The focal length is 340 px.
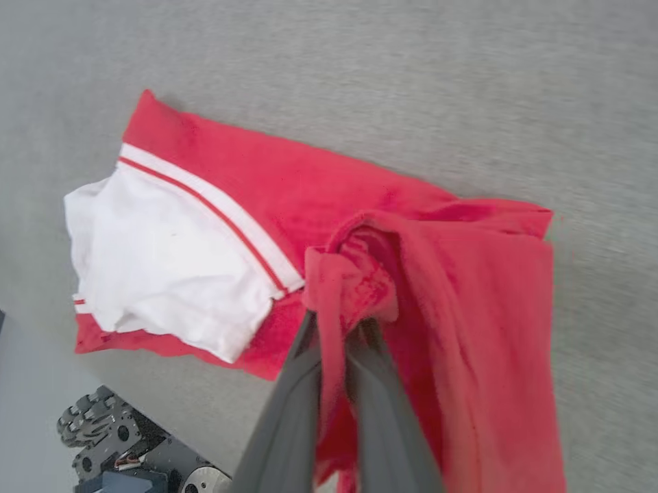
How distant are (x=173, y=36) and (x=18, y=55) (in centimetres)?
25.8

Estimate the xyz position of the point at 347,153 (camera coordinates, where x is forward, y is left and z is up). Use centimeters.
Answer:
(20.4, -1.1, 5.6)

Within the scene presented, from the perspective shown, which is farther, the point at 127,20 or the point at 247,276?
the point at 127,20

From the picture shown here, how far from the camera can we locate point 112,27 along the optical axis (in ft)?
1.011

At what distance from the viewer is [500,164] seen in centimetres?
17.6

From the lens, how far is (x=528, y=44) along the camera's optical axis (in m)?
0.182

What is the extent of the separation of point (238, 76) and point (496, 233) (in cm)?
20.3

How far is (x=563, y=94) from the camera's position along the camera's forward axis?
0.172m

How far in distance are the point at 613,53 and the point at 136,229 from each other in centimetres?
28.6

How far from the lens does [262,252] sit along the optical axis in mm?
190

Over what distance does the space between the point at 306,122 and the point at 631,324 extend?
203 millimetres

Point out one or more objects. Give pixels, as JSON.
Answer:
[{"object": "garment", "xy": [441, 274]}]

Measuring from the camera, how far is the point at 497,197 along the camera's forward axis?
175mm

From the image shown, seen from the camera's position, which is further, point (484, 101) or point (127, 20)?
point (127, 20)

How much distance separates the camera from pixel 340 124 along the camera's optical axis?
20.8 cm

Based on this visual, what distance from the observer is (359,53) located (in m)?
0.212

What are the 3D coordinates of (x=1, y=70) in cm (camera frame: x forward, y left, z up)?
(38.7, 39.5, 21.3)

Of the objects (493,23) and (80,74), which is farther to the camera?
(80,74)
